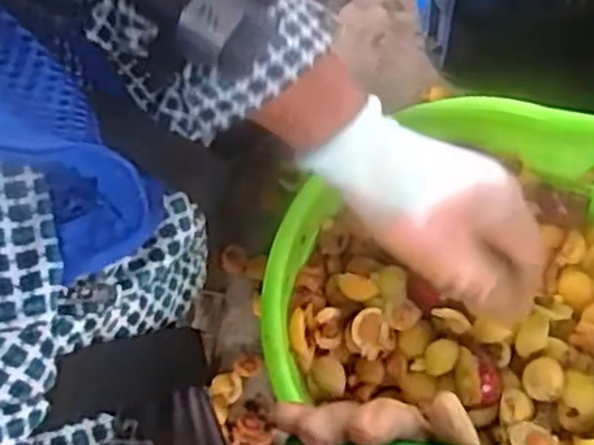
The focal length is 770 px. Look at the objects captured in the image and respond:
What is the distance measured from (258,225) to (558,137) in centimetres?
32.9

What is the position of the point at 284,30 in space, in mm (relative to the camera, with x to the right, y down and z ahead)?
(-5, -91, 366)

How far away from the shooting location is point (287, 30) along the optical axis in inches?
14.47

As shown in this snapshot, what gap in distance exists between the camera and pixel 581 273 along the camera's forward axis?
0.53m

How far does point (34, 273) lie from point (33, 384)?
1.67 inches

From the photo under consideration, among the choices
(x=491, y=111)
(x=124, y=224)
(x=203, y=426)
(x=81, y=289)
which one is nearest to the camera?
(x=124, y=224)

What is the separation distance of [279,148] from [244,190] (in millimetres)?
53

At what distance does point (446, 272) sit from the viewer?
389 millimetres

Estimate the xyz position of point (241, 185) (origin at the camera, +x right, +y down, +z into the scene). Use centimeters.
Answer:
(-5.1, -3.6, 75.2)

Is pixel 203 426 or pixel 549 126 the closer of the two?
pixel 203 426

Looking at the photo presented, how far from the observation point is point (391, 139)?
39.8cm

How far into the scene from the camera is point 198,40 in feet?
1.08

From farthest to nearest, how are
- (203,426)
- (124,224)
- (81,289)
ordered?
1. (203,426)
2. (81,289)
3. (124,224)

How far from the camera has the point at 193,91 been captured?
380 millimetres

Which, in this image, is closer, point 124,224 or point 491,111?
point 124,224

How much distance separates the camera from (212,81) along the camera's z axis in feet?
1.22

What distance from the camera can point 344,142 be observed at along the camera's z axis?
0.39 metres

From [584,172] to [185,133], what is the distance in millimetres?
290

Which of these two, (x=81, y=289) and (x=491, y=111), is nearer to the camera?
(x=81, y=289)

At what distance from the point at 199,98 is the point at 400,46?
46.3 centimetres

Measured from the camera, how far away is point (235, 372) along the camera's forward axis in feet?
2.37

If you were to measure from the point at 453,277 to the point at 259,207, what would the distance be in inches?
15.03

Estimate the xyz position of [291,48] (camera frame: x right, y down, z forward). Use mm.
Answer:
(-2, -83, 366)
